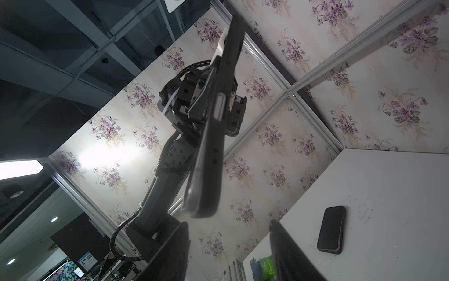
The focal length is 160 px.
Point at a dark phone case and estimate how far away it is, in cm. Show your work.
Position in the image: (340, 208)
Opposite edges: (328, 252), (334, 206)
Size in the image = sqrt((334 - 328)^2 + (252 - 206)^2) = 46 px
Real size ≈ 15.0 cm
Distance from the camera = focal length * real size / size in the image = 160 * 15.0 / 46 = 52.2 cm
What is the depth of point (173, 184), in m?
0.364
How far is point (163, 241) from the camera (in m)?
0.404
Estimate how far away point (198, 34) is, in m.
0.772
